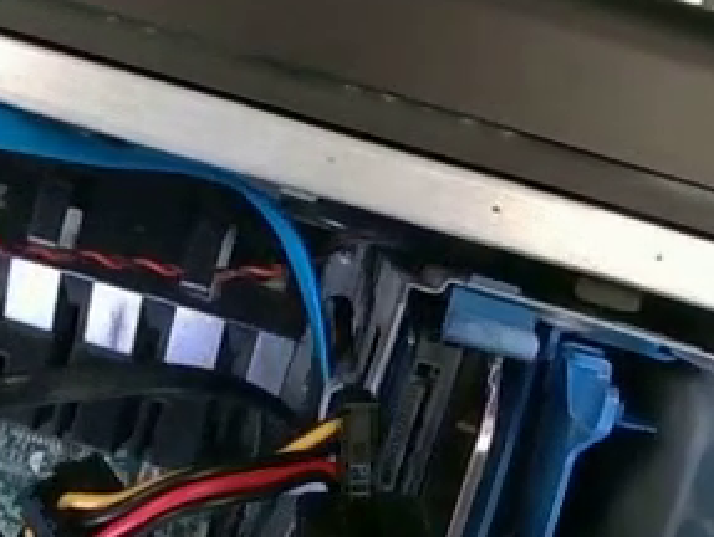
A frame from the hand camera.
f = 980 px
Q1. From the camera's point of view, which is nearer: the spot at [145, 451] or the spot at [648, 170]?
A1. spot at [648, 170]

Q2. Tell me if the spot at [319, 18] is farther away than the spot at [396, 428]. True or false?
A2. False.

Q3. Please compute the straight-line distance between the spot at [675, 399] and the spot at [319, 18]. (Unit: inches) Just the number.
A3. 4.7

Q4. What is the distance between the camera and the spot at [73, 137] (inches)? Just the number.
A4. 6.7

Q5. Estimate how far the spot at [648, 170] lies from the spot at [145, 451] in the physical scene. (Unit: inches) Just the number.
A5. 5.7

Q6. What's the as-the-crow-flies distance from the spot at [55, 222] to the spot at [396, 428] (inches)? Just the number.
A6. 3.6

